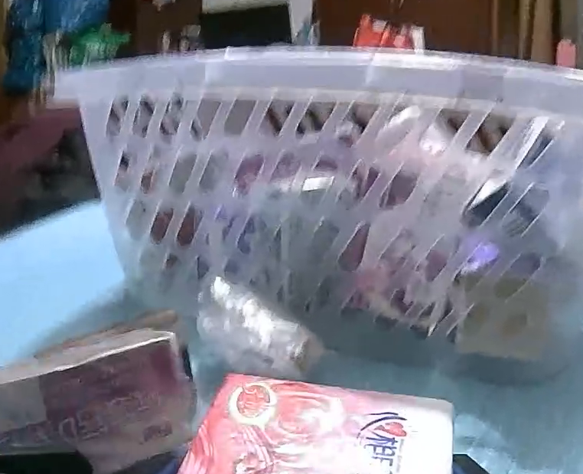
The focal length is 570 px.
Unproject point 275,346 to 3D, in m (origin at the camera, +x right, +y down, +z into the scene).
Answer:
(-0.006, 0.041, 0.214)

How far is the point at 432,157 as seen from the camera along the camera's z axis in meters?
0.203

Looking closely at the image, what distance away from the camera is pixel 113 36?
2960 mm

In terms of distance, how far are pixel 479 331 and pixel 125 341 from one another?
14.1 centimetres

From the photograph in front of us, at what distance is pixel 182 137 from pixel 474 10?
217.8 cm

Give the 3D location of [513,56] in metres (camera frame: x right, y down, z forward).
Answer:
(0.945, -0.817, 2.277)

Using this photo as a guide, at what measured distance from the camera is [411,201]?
0.214m

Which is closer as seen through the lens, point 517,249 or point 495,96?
point 495,96

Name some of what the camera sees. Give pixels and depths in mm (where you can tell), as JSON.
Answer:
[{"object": "maroon pack", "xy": [89, 408], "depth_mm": 161}, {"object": "crumpled clear wrapper", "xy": [251, 323]}, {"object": "red tissue pack", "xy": [320, 470], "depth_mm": 116}]

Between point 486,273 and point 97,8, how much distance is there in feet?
10.548

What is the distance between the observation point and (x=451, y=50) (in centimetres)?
217.9

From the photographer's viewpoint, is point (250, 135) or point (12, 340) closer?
point (250, 135)

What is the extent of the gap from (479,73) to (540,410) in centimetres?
13.0

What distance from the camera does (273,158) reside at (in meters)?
0.230

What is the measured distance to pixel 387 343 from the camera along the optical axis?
0.805 feet

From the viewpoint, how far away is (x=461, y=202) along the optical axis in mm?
206

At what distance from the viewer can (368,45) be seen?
7.562 feet

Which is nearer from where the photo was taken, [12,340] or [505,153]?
[505,153]
